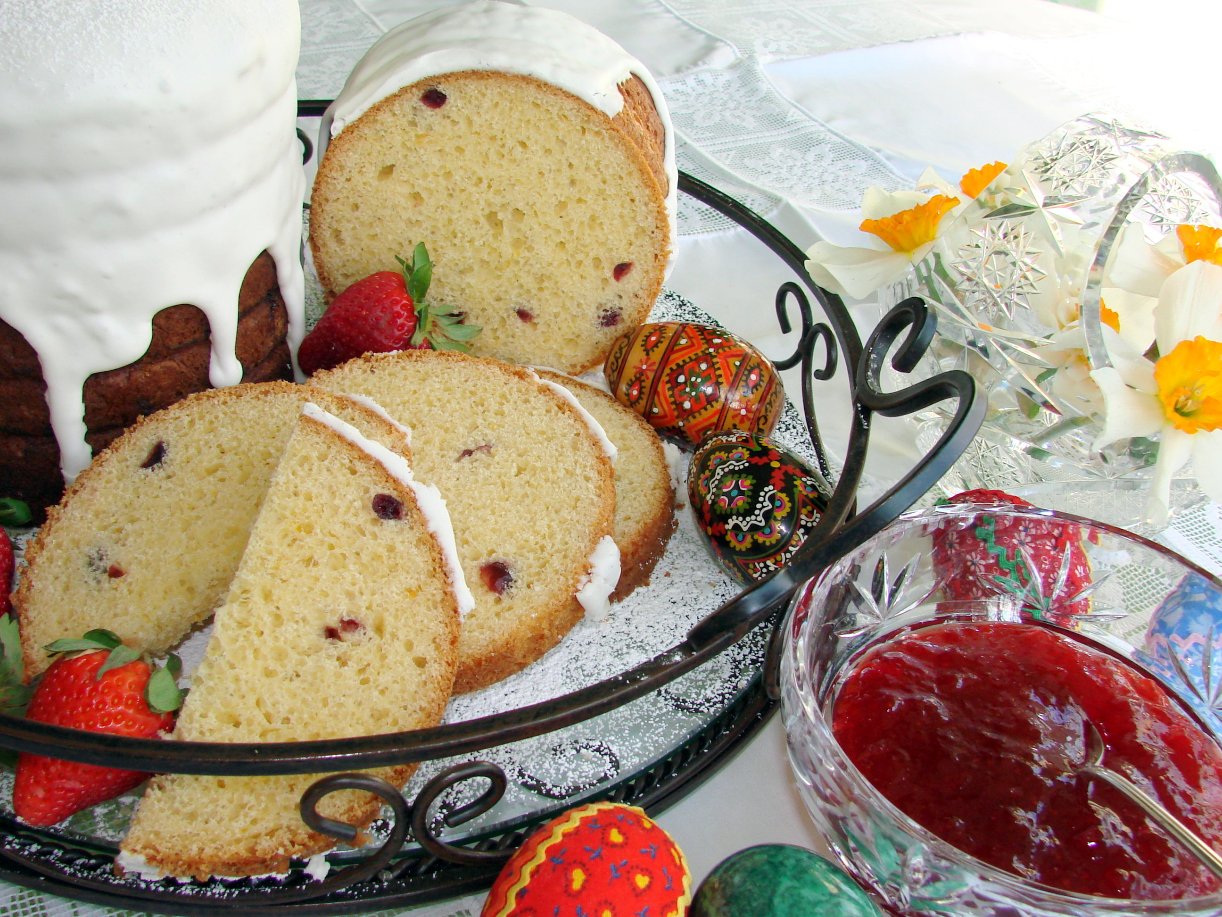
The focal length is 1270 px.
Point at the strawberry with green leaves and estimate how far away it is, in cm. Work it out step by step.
Pixel: (91, 707)
Opposite edges: (34, 824), (127, 648)
Size in the image = √((127 − 34)² + (824 − 648)²) = 199 px
True size ≈ 5.0 cm
Distance from the camera = focal length × true size ÷ size in the image = 1270 × 5.0 ÷ 199 = 31.9 cm
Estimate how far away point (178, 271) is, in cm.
37.9
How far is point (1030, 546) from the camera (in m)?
0.372
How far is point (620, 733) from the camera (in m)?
0.352
